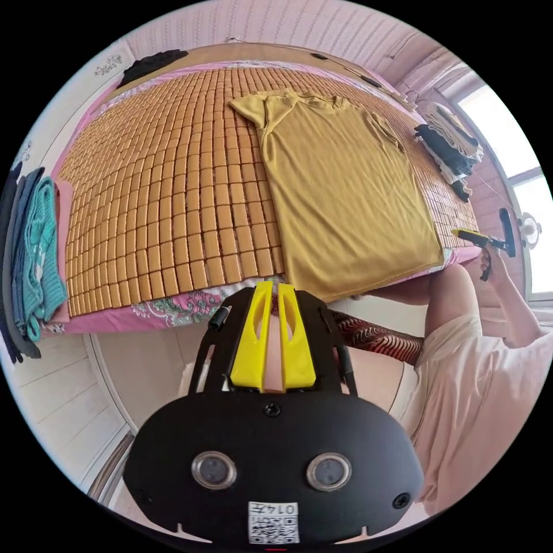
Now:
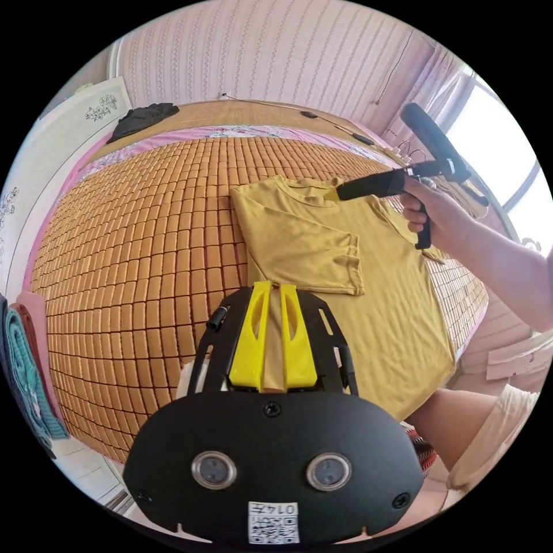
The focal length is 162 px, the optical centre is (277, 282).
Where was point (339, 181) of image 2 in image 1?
[337, 98]
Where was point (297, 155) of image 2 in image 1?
[304, 80]
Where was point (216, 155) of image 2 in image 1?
[236, 77]
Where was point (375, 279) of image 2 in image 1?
[363, 154]
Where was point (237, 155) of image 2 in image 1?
[253, 77]
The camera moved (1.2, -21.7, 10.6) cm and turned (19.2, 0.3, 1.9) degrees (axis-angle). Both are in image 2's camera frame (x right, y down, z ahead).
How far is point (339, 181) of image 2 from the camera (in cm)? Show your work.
In image 1: (337, 98)
Lens distortion: too large to triangulate
Depth ~ 39.6 cm
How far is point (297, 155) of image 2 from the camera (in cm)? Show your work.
In image 1: (304, 80)
Lens distortion: too large to triangulate
Depth ~ 44.7 cm
